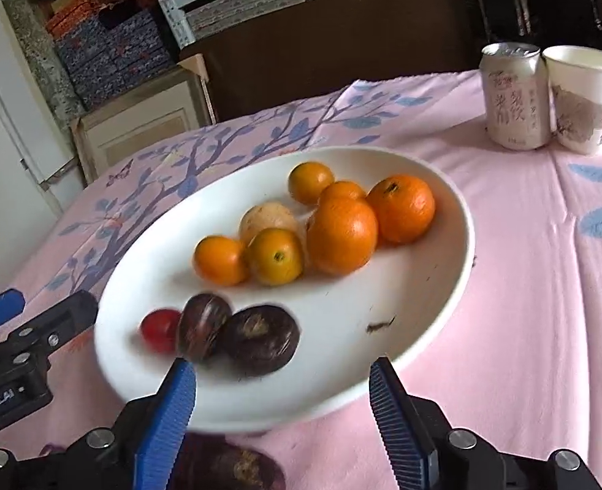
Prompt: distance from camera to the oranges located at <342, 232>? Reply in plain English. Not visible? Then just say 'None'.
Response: As far as I can tell, the oranges located at <342, 232> are 20.9 centimeters from the camera.

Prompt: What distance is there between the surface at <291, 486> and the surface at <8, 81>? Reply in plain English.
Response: The distance from the surface at <291, 486> to the surface at <8, 81> is 159.8 centimeters.

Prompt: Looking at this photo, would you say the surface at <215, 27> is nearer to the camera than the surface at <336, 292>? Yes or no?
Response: No

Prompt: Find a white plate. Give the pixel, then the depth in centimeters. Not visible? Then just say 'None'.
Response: <453, 244>, 20.0 centimeters

